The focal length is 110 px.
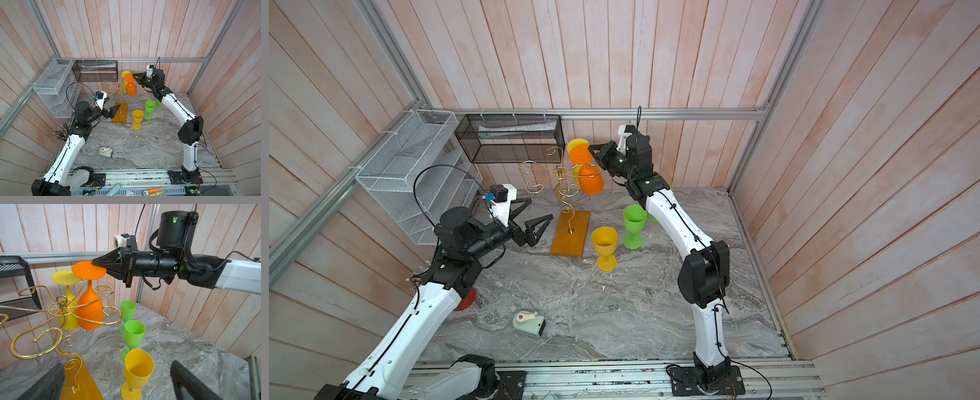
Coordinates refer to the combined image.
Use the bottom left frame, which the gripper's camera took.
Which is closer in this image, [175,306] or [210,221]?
[210,221]

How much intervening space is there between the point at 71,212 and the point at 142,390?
2.205 feet

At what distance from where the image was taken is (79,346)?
0.492m

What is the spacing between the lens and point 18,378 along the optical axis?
0.342 meters

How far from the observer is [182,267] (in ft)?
0.799

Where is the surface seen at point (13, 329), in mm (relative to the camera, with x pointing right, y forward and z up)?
(-443, 361, -99)

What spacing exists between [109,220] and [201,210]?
476 millimetres

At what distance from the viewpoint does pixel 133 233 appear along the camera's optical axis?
682 mm

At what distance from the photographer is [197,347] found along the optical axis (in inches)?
24.55

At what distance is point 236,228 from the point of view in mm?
571

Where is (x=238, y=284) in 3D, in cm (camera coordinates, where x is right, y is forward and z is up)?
(19.7, 23.0, 3.0)

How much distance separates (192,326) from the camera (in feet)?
2.598

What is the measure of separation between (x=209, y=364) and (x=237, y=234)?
574 millimetres

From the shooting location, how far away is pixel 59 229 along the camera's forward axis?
0.386 metres

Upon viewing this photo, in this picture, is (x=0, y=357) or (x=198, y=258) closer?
(x=198, y=258)

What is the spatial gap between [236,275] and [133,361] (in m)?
0.318

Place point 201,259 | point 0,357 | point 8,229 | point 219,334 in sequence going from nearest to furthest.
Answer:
point 201,259, point 8,229, point 0,357, point 219,334

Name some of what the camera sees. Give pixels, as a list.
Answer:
- orange wine glass (89,312)
- gold wire wine glass rack (61,305)
